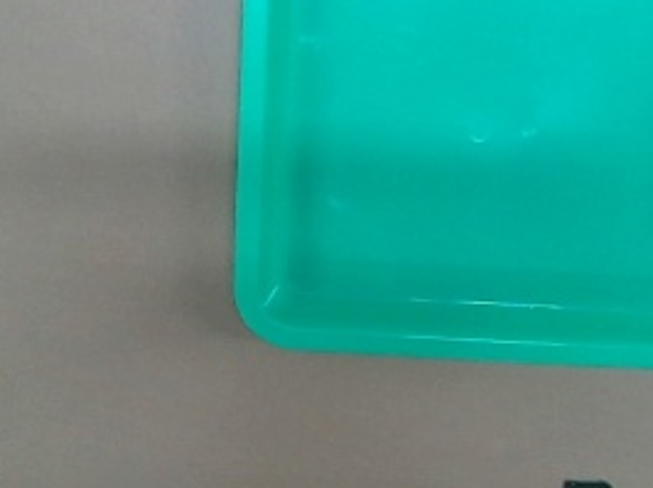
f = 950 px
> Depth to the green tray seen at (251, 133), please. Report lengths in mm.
529 mm
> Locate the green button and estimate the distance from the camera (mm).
There isn't a green button in this view.
